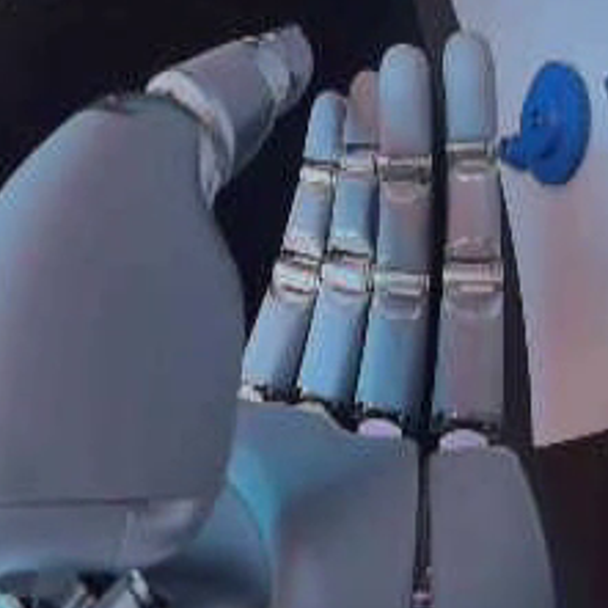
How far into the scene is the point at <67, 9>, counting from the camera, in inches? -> Roughly 31.9 inches
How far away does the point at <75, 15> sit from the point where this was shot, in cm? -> Roughly 80.2 centimeters
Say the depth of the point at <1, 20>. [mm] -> Roughly 800 millimeters
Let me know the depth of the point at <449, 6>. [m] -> Roughly 0.366 meters
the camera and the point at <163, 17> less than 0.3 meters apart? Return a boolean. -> False
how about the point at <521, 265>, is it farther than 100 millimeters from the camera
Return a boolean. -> True
